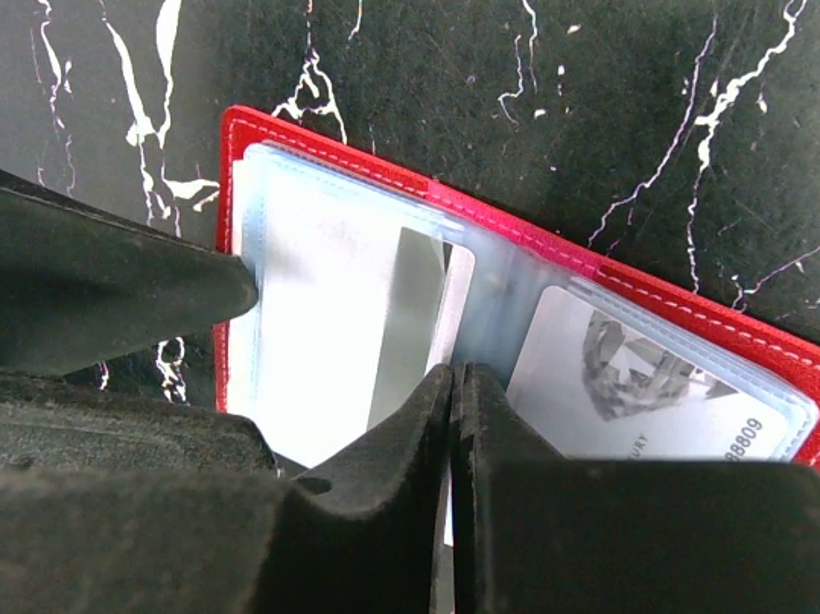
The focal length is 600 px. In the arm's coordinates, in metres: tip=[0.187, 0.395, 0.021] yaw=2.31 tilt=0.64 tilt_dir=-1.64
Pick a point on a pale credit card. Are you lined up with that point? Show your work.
Pale credit card: at (600, 388)
Spot straight below the gripper: (466, 363)
Gap right in the image: about 0.036 m
Gap up in the image: about 0.007 m, ignoring height (the point only appears below the landing spot because of the viewpoint)
Image right, in the arm's axes = (cos(yaw), sin(yaw)) = (cos(2.31), sin(2.31)) = (-0.674, 0.739)
Image up, in the arm's axes = (-sin(yaw), cos(yaw)) = (-0.739, -0.674)
Move = gap right * image right + gap up * image up = 0.036 * (-0.674, 0.739) + 0.007 * (-0.739, -0.674) = (-0.029, 0.022) m
New position = tip + move = (0.187, 0.395) + (-0.029, 0.022) = (0.158, 0.417) m
Length of the move = sqrt((-0.029)^2 + 0.022^2) = 0.036 m
Lined up (within 0.02 m)? 0.036 >= 0.02, so no
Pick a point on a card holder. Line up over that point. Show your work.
Card holder: at (323, 218)
Spot straight below the gripper: (466, 363)
Gap right in the image: about -0.036 m
Gap up in the image: about 0.037 m
Image right, in the arm's axes = (cos(yaw), sin(yaw)) = (cos(2.31), sin(2.31)) = (-0.674, 0.739)
Image up, in the arm's axes = (-sin(yaw), cos(yaw)) = (-0.739, -0.674)
Move = gap right * image right + gap up * image up = -0.036 * (-0.674, 0.739) + 0.037 * (-0.739, -0.674) = (-0.003, -0.052) m
New position = tip + move = (0.187, 0.395) + (-0.003, -0.052) = (0.184, 0.343) m
Length of the move = sqrt((-0.003)^2 + (-0.052)^2) = 0.052 m
Already lined up (within 0.02 m)? 0.052 >= 0.02, so no
